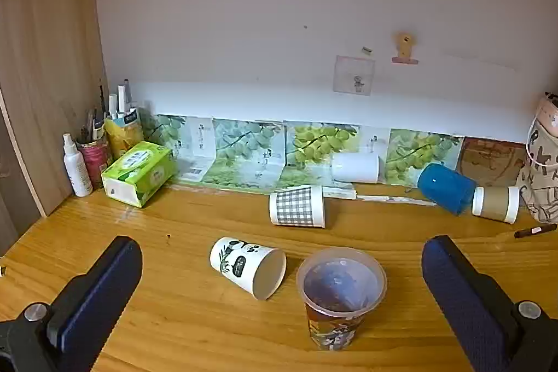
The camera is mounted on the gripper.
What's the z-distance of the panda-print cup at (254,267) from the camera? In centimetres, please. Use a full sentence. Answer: The z-distance from the camera to the panda-print cup at (254,267) is 38.3 centimetres.
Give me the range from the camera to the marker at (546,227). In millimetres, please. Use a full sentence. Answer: The distance between the lens and the marker at (546,227) is 469 millimetres.
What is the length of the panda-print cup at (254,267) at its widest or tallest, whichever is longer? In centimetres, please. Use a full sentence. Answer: Taking its longest dimension, the panda-print cup at (254,267) measures about 10.1 centimetres.
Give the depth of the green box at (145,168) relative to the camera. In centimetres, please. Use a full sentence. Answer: The camera is separated from the green box at (145,168) by 58.6 centimetres.
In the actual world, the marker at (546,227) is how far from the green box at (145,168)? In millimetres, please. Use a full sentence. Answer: The direct distance between the marker at (546,227) and the green box at (145,168) works out to 765 millimetres.
